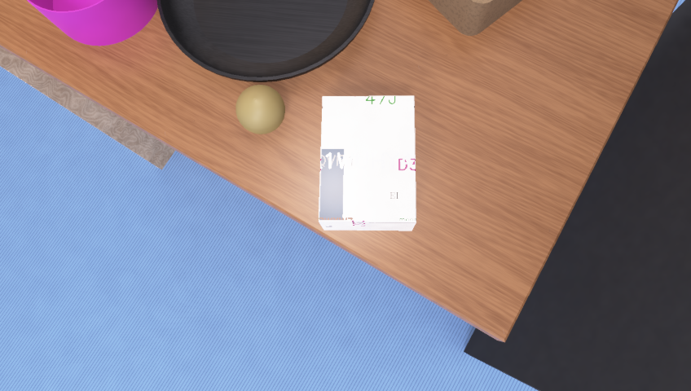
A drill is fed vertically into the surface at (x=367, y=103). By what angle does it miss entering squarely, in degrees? Around 0 degrees.
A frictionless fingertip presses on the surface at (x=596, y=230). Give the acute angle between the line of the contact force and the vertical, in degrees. Around 90 degrees.
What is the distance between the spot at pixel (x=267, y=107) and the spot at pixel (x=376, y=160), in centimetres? Around 10.6 centimeters.
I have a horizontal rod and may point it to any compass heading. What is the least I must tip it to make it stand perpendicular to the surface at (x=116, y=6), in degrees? Around 0 degrees.
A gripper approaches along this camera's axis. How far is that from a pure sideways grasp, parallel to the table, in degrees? Around 76 degrees.
